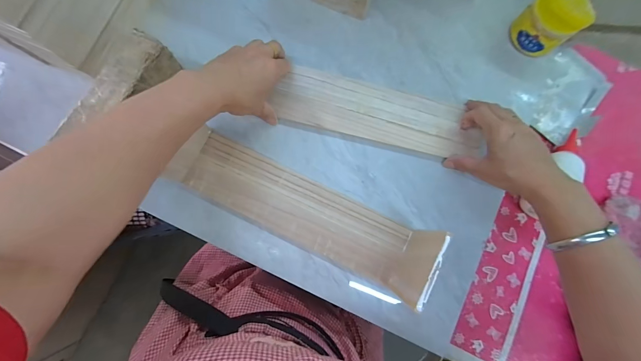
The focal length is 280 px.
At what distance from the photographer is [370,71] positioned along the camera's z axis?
44.0 cm

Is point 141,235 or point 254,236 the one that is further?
point 141,235

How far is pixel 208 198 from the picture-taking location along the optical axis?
0.400m

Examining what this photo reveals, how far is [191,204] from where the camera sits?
0.398 m

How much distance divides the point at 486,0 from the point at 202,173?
0.535 metres

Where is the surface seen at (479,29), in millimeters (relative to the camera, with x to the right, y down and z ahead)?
(259, -246, 456)

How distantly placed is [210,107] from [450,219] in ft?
1.157

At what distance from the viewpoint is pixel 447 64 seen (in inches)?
17.53

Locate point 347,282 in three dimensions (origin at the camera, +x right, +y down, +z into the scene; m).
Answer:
(0.037, 0.141, 0.390)

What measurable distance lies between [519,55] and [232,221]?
51.7 centimetres

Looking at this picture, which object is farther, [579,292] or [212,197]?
[212,197]

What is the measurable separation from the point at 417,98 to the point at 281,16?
25.3 cm

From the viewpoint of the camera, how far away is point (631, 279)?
0.818ft

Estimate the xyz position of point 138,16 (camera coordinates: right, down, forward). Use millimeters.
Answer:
(-272, -243, 417)

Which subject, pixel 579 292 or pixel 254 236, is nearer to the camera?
pixel 579 292

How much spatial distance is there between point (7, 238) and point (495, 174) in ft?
1.458

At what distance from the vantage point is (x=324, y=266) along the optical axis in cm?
39.4

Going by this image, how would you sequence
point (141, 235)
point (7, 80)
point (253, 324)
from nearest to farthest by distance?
1. point (253, 324)
2. point (7, 80)
3. point (141, 235)

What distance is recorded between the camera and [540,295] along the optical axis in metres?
0.410

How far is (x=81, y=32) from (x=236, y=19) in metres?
0.208

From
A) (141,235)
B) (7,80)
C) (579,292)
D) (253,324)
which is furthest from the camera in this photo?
(141,235)

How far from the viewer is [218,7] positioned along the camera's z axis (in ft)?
1.482

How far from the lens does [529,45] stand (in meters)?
0.437
